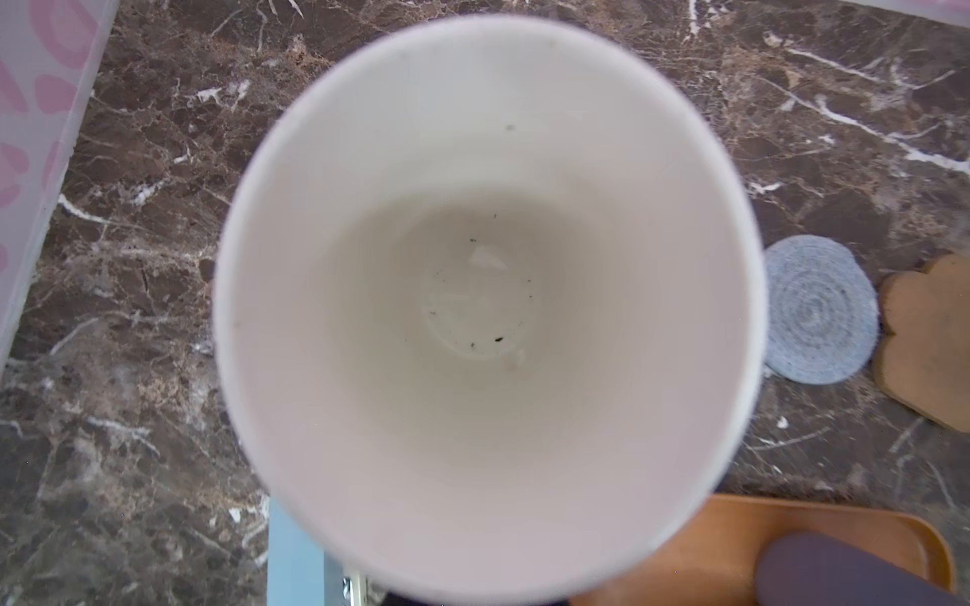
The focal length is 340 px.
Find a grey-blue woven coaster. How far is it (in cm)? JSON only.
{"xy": [823, 306], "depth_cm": 26.4}
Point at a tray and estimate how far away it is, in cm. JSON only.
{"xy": [698, 571], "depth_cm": 24.7}
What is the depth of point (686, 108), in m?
0.048
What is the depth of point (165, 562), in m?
0.246
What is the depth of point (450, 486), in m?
0.069
